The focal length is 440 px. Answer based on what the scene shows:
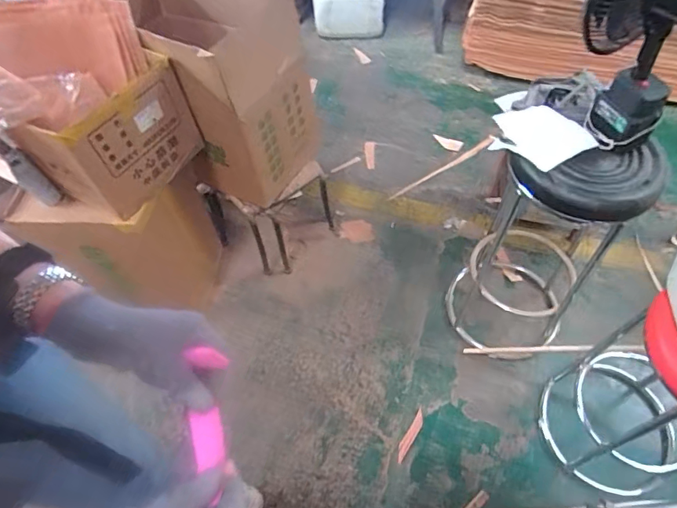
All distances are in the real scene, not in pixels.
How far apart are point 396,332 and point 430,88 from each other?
1462mm

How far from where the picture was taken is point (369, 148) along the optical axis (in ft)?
6.705

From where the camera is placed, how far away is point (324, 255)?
1722 millimetres

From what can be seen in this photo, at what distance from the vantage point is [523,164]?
911 mm

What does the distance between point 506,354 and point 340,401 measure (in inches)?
22.27

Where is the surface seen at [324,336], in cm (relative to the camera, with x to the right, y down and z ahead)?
(-4.3, 28.4, 149.6)

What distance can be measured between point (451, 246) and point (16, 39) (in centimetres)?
140.1

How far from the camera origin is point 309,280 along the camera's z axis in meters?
1.659

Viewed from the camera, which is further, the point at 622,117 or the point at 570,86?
the point at 570,86

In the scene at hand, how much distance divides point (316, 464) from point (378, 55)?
7.295 feet

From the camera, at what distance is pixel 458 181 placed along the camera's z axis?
1.895 m

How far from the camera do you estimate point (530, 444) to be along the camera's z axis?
4.136 ft

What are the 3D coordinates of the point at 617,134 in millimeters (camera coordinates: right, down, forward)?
(583, -248, 906)

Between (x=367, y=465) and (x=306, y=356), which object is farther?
(x=306, y=356)

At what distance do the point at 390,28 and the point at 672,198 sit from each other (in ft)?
5.750

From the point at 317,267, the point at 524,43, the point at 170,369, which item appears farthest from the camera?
the point at 524,43

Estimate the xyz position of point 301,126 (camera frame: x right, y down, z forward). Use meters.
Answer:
(-0.109, -0.381, 1.379)

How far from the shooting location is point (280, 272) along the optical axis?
5.527 feet

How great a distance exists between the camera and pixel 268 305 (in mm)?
1583

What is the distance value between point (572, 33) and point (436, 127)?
0.688 m

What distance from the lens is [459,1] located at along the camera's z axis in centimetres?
254.2

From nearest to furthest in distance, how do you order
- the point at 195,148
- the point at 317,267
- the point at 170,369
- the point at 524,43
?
the point at 170,369
the point at 195,148
the point at 317,267
the point at 524,43

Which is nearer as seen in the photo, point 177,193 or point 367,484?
point 367,484
